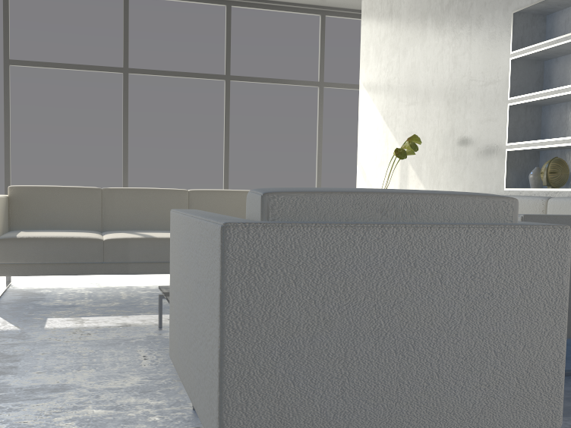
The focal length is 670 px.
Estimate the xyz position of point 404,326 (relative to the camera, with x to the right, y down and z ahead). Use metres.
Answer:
(0.23, 0.22, 1.30)

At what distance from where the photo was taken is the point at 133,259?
3889 mm

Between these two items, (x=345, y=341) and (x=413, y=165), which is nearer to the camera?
(x=345, y=341)

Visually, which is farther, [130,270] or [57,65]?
[57,65]

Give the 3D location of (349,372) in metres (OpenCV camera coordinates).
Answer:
(0.12, 0.30, 1.27)

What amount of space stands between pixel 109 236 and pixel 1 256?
1.95 feet

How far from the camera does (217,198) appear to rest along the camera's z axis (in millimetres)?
4623

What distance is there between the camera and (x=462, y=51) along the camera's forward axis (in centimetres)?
426

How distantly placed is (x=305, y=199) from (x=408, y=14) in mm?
4054

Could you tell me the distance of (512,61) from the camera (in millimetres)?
3763

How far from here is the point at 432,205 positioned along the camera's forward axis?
1.38 m

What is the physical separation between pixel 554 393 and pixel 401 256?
471 millimetres

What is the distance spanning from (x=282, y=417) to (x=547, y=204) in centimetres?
225

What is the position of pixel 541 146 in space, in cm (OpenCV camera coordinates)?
(132, -35, 348)

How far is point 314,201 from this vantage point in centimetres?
131

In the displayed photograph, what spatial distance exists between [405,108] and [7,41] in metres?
3.56

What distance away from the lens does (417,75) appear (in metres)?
4.83

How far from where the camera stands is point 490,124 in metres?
3.95

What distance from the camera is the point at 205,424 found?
1344 millimetres

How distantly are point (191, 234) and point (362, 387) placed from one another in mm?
530

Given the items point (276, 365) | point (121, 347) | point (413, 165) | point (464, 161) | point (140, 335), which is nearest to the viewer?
point (276, 365)

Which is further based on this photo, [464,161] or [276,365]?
[464,161]

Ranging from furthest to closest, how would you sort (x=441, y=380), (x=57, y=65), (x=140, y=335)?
(x=57, y=65) > (x=140, y=335) > (x=441, y=380)
